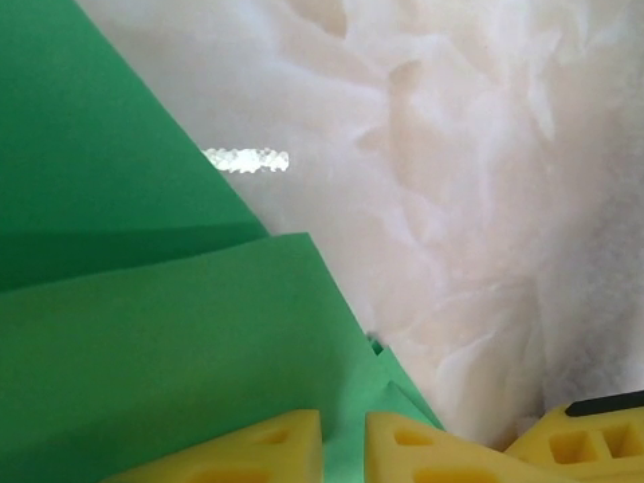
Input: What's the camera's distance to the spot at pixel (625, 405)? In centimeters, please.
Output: 13
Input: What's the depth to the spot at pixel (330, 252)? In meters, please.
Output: 0.09
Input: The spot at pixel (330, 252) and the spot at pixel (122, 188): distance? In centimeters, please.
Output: 4
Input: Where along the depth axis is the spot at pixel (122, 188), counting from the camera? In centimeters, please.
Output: 6
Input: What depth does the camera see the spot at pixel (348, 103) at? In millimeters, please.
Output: 86
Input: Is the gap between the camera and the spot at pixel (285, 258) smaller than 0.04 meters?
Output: no
